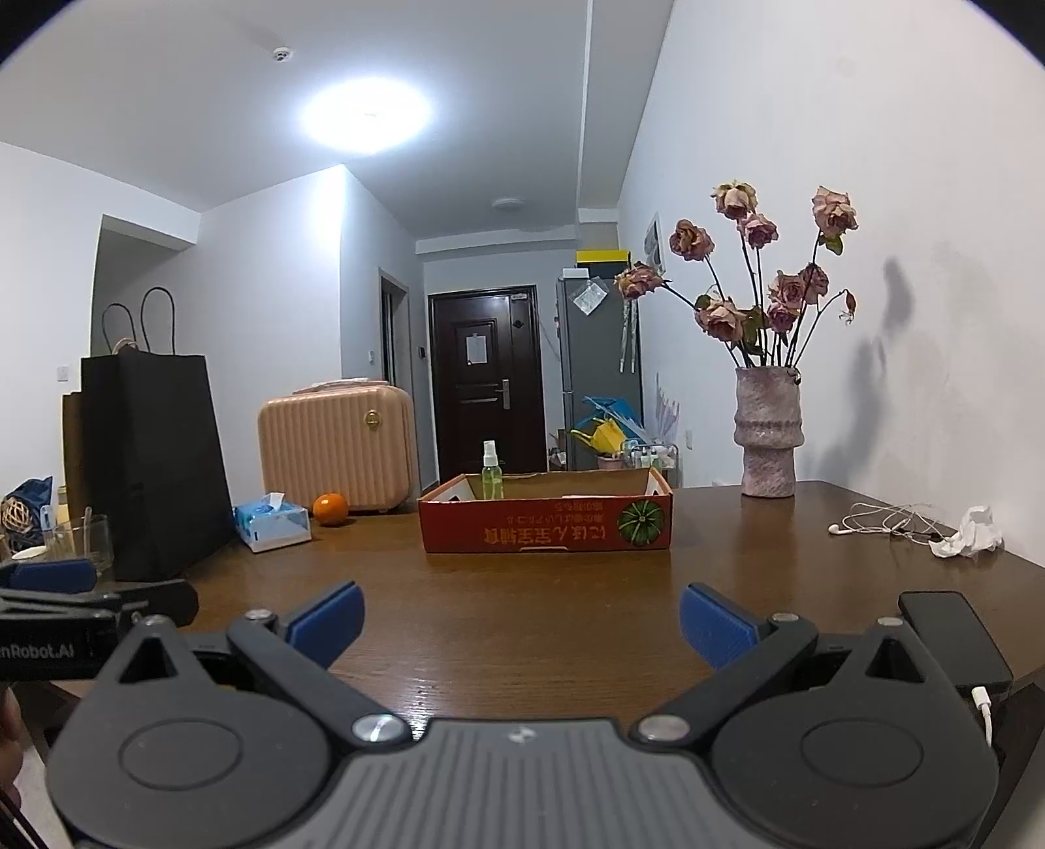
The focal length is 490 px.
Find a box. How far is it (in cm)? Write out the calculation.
Position in the image: (549, 511)
Endpoints: (420, 515), (671, 508)
Size in pixels = √((671 − 420)² + (515 − 508)²) = 251 px
True size ≈ 32.3 cm
Depth = focal length × true size / size in pixels = 490 × 32.3 / 251 = 63.1 cm
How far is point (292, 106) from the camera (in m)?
1.942
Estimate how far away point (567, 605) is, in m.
0.456
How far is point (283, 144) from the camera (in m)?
2.323
